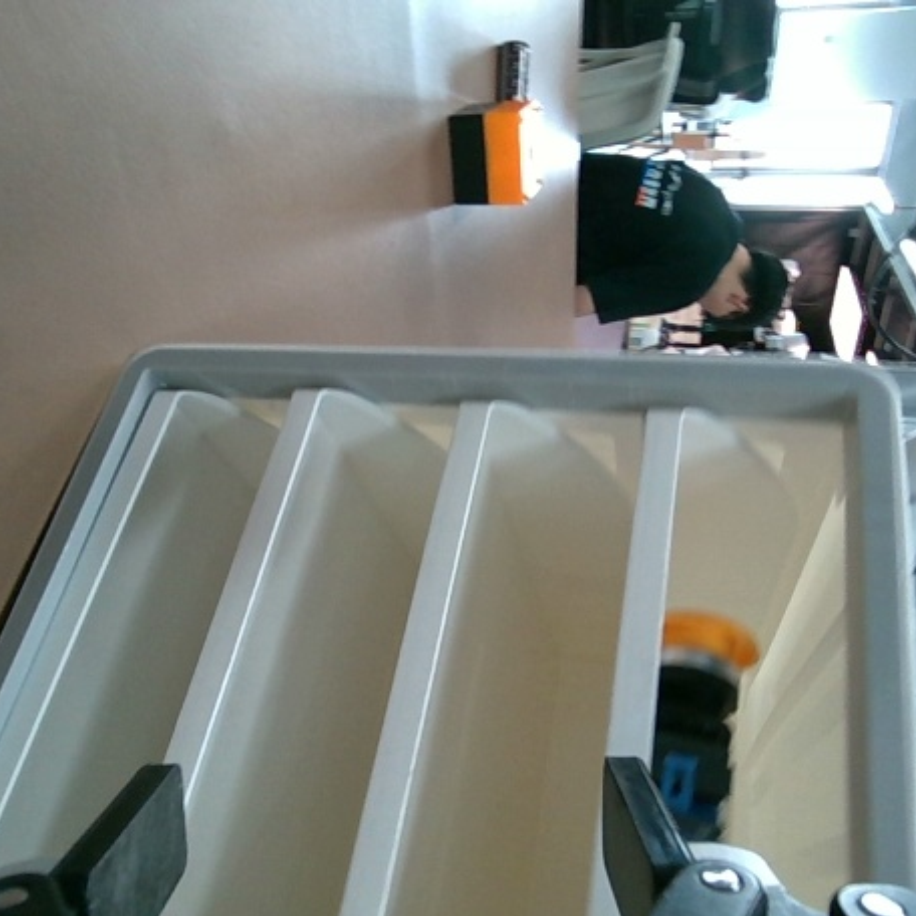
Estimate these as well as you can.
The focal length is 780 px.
(1) Give the straight-line distance between the orange-capped button near <704, 673> and the tool tip.
Solution: about 11.0 cm
